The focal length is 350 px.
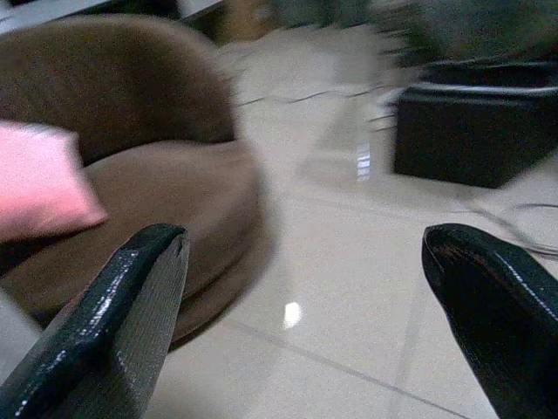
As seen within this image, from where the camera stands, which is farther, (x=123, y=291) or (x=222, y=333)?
(x=222, y=333)

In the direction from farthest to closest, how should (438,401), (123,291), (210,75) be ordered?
(210,75) > (438,401) > (123,291)

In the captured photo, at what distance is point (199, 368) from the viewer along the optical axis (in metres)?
0.86

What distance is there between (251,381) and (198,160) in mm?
545

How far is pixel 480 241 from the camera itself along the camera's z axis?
79 millimetres

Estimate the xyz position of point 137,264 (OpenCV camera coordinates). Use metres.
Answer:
(-0.028, 0.011, 0.071)

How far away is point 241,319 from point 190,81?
62.8 cm

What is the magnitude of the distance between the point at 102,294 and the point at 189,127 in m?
0.95

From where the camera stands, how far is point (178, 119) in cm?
96.6

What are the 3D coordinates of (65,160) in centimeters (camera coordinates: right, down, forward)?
(-49.6, -11.2, 82.5)

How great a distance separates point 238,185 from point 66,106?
1.762 feet

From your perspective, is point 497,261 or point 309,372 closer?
point 497,261

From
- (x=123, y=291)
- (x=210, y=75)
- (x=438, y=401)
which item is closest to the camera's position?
(x=123, y=291)

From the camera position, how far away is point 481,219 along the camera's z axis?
1.03 metres

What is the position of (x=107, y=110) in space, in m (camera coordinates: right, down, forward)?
(-0.478, -0.273, 0.988)

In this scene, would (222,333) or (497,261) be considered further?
(222,333)

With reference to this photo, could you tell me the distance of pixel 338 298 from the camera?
0.94 metres

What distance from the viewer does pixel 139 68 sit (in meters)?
0.95

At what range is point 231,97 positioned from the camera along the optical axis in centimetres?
91.7

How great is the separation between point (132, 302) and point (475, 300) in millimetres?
72

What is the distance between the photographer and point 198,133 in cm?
95.8

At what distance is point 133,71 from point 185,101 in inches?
7.10

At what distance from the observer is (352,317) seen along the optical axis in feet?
2.93
